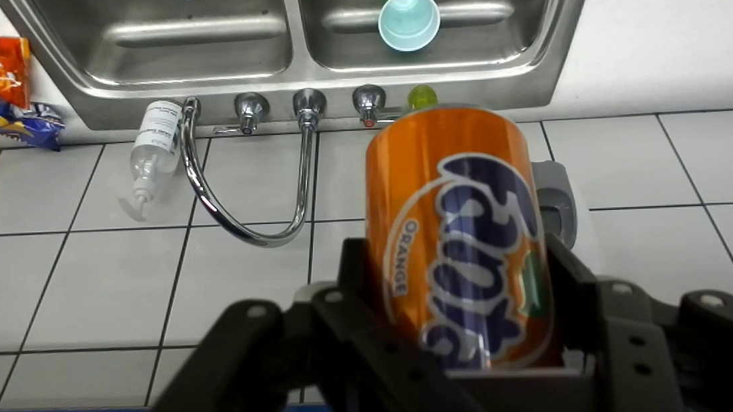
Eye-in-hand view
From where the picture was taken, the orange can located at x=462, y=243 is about 5.1 inches away.
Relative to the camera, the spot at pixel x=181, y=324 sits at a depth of 27.0 inches.
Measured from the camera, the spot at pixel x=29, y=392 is 25.2 inches away.
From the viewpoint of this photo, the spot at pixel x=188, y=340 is 26.4 inches away.
